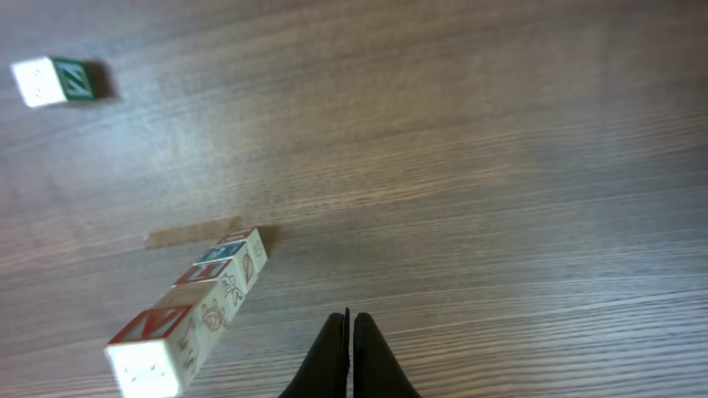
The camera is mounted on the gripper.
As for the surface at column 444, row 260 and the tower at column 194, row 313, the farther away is the surface at column 444, row 260.
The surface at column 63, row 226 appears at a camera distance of 30.9 cm.
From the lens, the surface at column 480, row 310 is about 30.9 cm away.
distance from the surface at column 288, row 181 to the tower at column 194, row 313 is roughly 13.2 cm
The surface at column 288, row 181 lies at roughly 28.9 cm from the camera.
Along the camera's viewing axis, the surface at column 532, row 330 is 31.1 cm out.
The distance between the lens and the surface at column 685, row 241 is 28.5 cm.
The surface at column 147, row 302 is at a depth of 32.3 cm.
